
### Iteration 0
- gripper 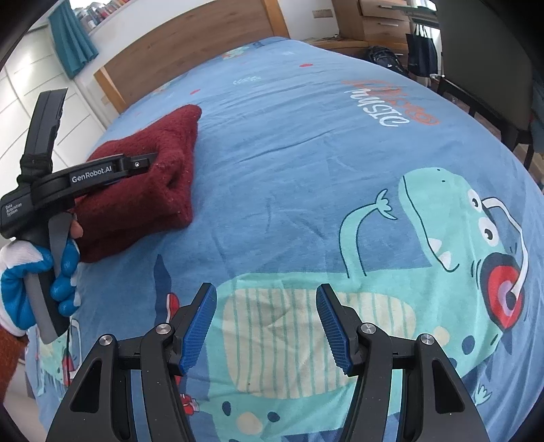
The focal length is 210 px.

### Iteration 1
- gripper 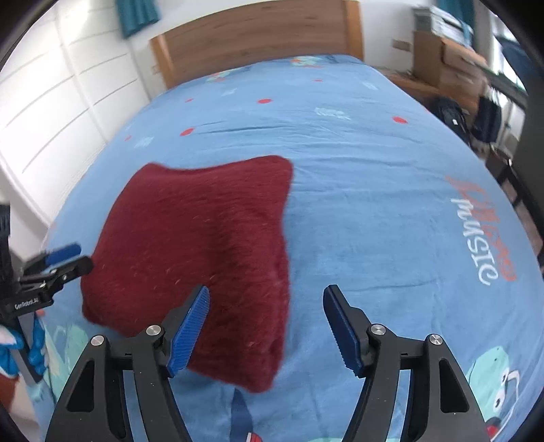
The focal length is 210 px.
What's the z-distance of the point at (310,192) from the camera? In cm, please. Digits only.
29.2

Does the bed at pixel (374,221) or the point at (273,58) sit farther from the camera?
point at (273,58)

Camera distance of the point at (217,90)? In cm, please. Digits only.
79.5

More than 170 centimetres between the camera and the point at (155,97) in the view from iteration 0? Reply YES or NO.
NO

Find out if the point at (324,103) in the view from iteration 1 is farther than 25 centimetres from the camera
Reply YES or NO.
YES

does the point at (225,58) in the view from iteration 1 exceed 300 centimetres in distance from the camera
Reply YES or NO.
NO

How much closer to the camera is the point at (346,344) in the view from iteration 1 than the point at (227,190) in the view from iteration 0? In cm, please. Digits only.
15.1

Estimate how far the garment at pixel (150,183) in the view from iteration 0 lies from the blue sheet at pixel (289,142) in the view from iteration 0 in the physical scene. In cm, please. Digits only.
17.0

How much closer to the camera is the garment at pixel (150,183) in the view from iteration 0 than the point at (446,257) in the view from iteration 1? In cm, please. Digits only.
2.7

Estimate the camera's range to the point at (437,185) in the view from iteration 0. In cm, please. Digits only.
15.6

